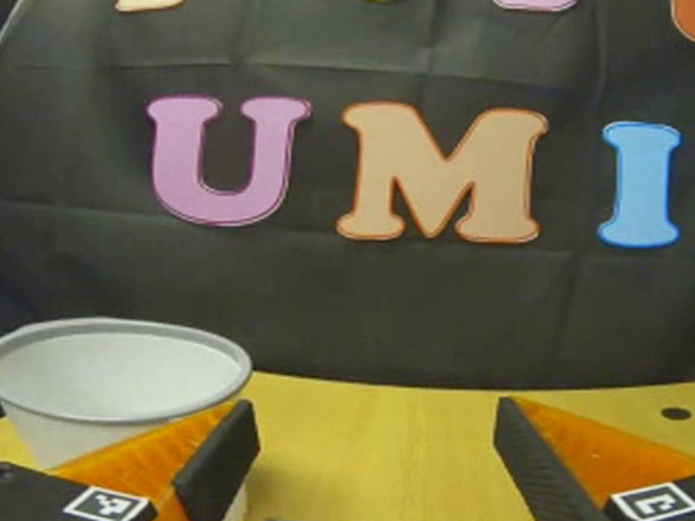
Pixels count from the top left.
### how far is it the spot at [342, 130] to the spot at [352, 221]
In m, please. Just the number.
0.17

### Roughly how far is the spot at [350, 82] from the spot at [456, 130] in the actual scene (m)? Just the number.
0.20

### Report the depth value at the spot at [651, 228]. In m, please. Just the number.
0.72

### How far into the scene is the spot at [456, 130], counting from the camera (m)? Just the number.
0.78

### How far away from the viewer does the spot at [350, 82] sit (m)? Just the number.
0.77

### How far does the camera sit from the spot at [342, 130] (m)? Just the number.
0.79

### Say the depth of the spot at [352, 221]. In m, please. Just the number.
0.81

